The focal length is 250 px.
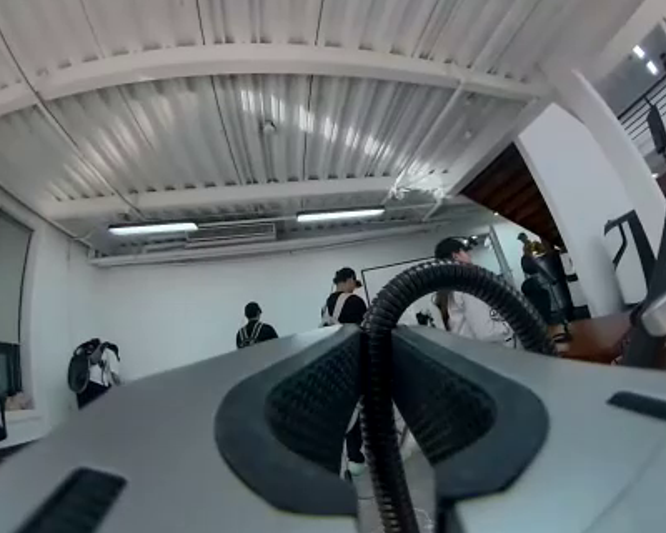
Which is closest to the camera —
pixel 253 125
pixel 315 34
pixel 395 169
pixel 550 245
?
pixel 315 34

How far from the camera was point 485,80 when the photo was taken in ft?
4.651

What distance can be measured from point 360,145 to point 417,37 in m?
1.244

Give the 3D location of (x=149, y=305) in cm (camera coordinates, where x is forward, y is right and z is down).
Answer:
(362.4, -283.5, 71.1)

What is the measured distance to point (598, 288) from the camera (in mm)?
1698

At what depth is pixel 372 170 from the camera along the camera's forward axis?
9.413 ft

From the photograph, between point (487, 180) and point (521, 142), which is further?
point (487, 180)

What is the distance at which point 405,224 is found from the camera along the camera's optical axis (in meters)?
4.314

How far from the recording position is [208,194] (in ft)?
8.692

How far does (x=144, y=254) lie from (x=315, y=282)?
2.680 m

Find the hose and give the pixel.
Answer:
[447,272]

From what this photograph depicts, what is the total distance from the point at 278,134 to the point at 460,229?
13.175ft

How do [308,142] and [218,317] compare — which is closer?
[308,142]

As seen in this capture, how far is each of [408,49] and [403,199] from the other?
252.4 cm

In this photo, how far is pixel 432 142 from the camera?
95.29 inches

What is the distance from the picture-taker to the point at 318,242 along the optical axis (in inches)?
156.66

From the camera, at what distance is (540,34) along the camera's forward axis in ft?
3.349

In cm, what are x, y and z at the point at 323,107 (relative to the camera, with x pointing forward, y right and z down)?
(180.3, -10.9, -129.4)
